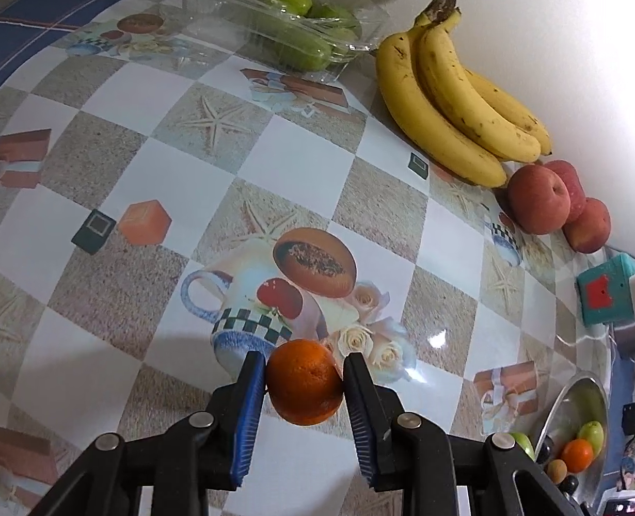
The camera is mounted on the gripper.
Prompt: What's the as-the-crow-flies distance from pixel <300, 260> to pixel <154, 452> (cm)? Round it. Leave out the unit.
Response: 14

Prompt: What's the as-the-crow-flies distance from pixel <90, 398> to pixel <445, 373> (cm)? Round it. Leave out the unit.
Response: 22

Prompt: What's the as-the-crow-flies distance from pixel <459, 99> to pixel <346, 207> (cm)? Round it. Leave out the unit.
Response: 14

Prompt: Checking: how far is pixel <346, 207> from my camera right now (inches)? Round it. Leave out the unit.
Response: 8

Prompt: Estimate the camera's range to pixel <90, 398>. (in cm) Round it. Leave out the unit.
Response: 12

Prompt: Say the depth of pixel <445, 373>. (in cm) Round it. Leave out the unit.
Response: 19

